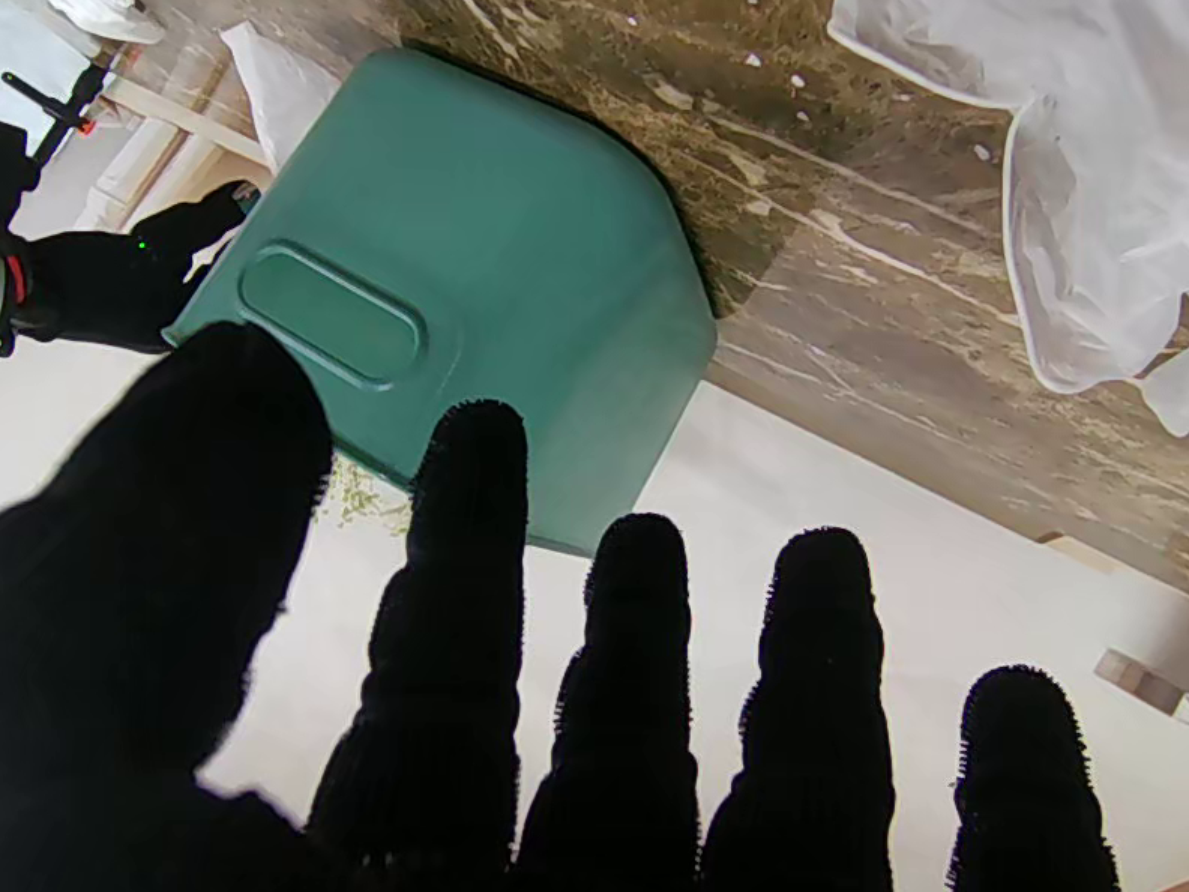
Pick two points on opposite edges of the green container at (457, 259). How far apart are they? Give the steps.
Actual size ≈ 14.5 cm
Edges: (368, 468), (589, 124)
Size in pixels = √((589 − 368)² + (468 − 124)²) = 409 px
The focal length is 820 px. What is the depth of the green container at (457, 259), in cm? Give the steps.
Distance = focal length × actual size ÷ size in pixels = 820 × 14.5 ÷ 409 = 29.1 cm
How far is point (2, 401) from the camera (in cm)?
97.8
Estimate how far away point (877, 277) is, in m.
0.287
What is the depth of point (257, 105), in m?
0.452
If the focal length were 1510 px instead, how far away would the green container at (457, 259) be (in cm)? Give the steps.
Distance = focal length × actual size ÷ size in pixels = 1510 × 14.5 ÷ 409 = 53.5 cm
